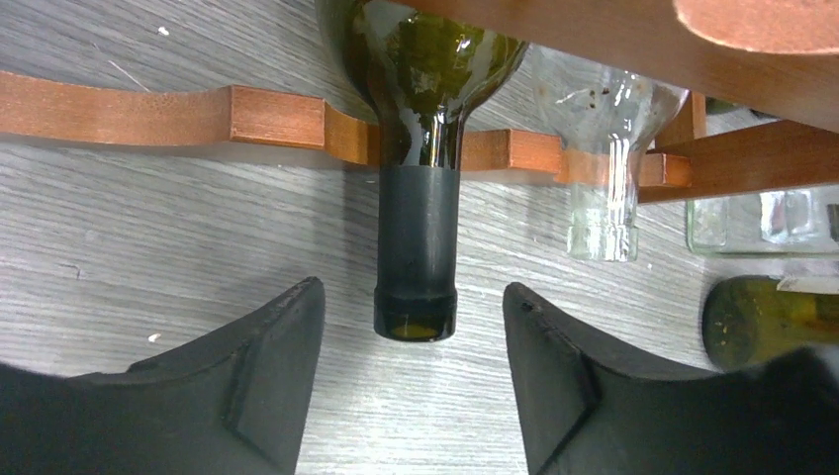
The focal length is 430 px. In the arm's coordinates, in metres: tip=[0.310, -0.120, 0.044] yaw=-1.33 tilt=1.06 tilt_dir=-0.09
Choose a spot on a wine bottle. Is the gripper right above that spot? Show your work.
Wine bottle: at (426, 64)
Where the gripper would land: (412, 291)
Error right in the image: about -0.013 m, after correcting for the viewing angle (in raw pixels, the point is right of the landing spot)
Error up in the image: about 0.065 m
Image right, in the arm's axes = (cos(yaw), sin(yaw)) = (cos(-1.33), sin(-1.33)) = (0.238, -0.971)
Image up, in the arm's axes = (-sin(yaw), cos(yaw)) = (0.971, 0.238)
Move = error right * image right + error up * image up = -0.013 * (0.238, -0.971) + 0.065 * (0.971, 0.238) = (0.060, 0.028) m
New position = tip + move = (0.310, -0.120) + (0.060, 0.028) = (0.370, -0.092) m
Length of the move = sqrt(0.060^2 + 0.028^2) = 0.066 m
Lined up (within 0.02 m)? 0.066 >= 0.02, so no
